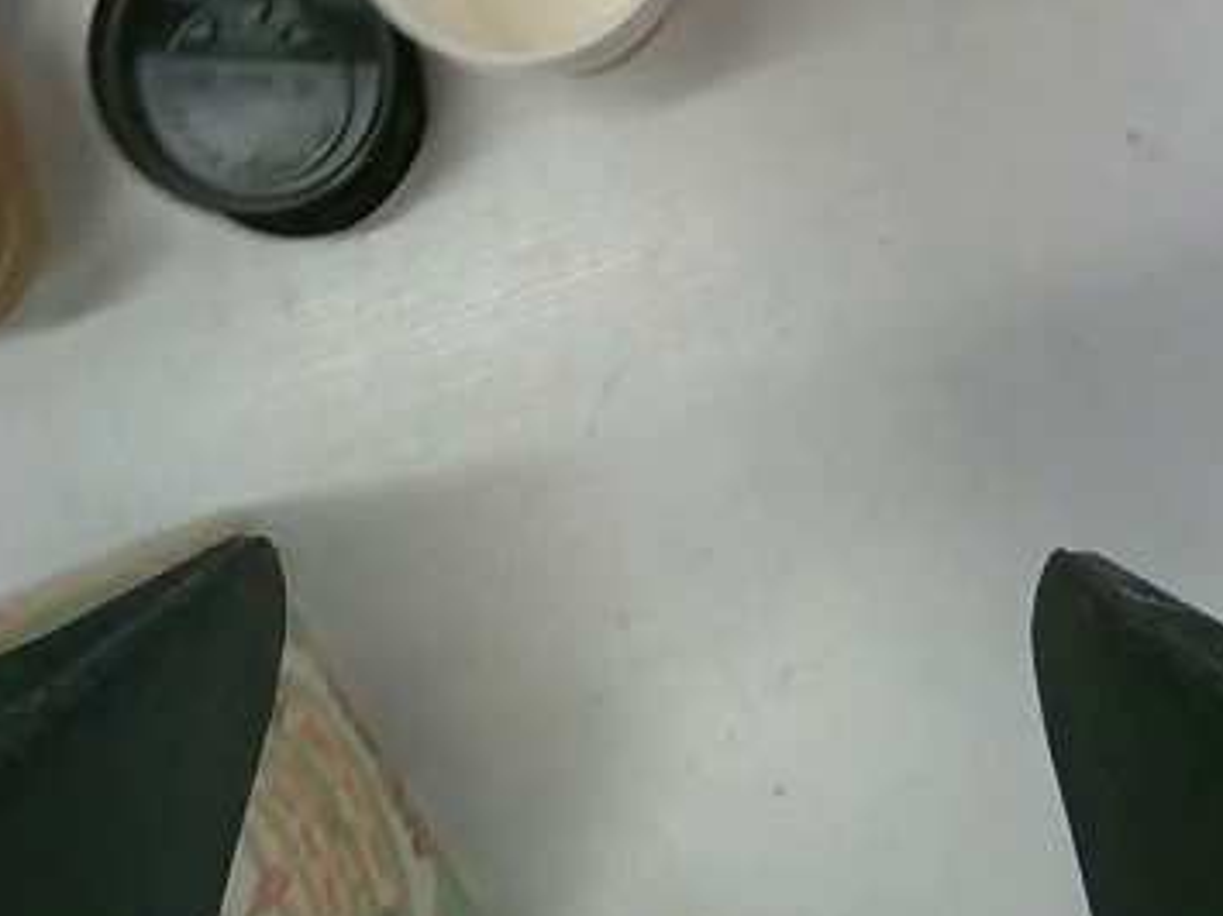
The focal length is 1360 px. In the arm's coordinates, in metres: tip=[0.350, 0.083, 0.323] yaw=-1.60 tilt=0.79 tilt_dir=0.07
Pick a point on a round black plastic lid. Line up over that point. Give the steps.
Round black plastic lid: at (253, 80)
Spot straight below the gripper: (754, 383)
Offset right in the picture ≈ -0.151 m
Offset up in the picture ≈ 0.096 m
Picture right, in the arm's axes = (cos(yaw), sin(yaw)) = (cos(-1.60), sin(-1.60)) = (-0.029, -1.000)
Picture up, in the arm's axes = (-sin(yaw), cos(yaw)) = (1.000, -0.029)
Move = offset right × picture right + offset up × picture up = -0.151 × (-0.029, -1.000) + 0.096 × (1.000, -0.029) = (0.100, 0.148) m
Target = tip + move = (0.350, 0.083) + (0.100, 0.148) = (0.450, 0.231) m
Distance to move = √(0.100² + 0.148²) = 0.179 m
Lined up already (within 0.02 m)? 0.179 ≥ 0.02, so no
